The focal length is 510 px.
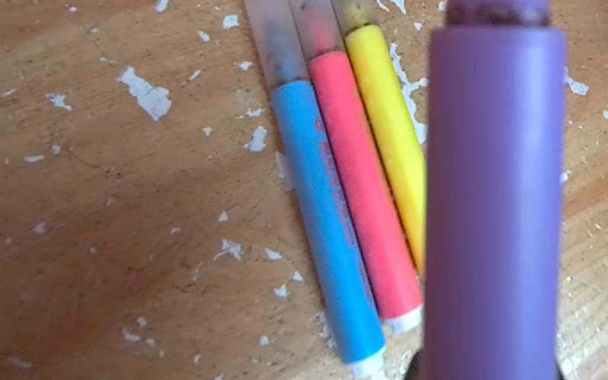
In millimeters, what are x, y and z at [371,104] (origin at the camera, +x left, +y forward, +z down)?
(-26, 200, -31)

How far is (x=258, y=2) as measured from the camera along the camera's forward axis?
7.95 inches

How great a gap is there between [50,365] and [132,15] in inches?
4.16

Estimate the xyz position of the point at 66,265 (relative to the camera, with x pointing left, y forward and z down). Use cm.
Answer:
(6.8, 19.7, 1.9)

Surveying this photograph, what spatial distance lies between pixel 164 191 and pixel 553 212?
0.168 m

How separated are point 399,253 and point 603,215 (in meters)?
0.102

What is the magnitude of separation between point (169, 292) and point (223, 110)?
59mm

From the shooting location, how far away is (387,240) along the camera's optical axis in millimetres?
193

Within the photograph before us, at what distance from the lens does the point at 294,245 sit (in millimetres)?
203

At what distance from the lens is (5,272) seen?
0.643 ft

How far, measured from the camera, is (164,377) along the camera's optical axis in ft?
0.646

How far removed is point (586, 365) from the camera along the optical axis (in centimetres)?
20.8

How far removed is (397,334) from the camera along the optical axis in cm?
20.4

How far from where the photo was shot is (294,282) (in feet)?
0.664
